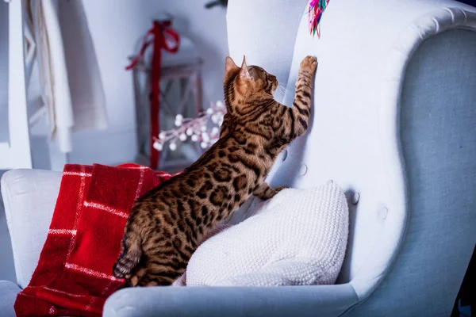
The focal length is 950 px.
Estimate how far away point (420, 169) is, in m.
1.695
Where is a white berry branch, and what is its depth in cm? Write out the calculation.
Location: (193, 128)
Endpoints: (154, 146), (225, 112)
Apparent span = √((225 - 154)² + (146 - 112)²) = 79 px
Physical span ≈ 22.6 cm
Depth = focal length × physical span / apparent span = 950 × 22.6 / 79 = 271.8 cm
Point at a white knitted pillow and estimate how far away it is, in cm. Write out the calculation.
Location: (278, 243)
Endpoints: (175, 283), (347, 218)
Apparent span = √((347 - 175)² + (283 - 218)²) = 184 px
Physical span ≈ 34.6 cm
Depth = focal length × physical span / apparent span = 950 × 34.6 / 184 = 178.6 cm
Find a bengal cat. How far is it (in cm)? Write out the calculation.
Location: (215, 175)
Endpoints: (128, 281), (312, 56)
Apparent span = √((312 - 128)² + (281 - 56)²) = 291 px
Physical span ≈ 61.0 cm
Depth = focal length × physical span / apparent span = 950 × 61.0 / 291 = 199.1 cm
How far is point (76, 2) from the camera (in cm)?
320.2
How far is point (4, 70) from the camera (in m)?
2.931
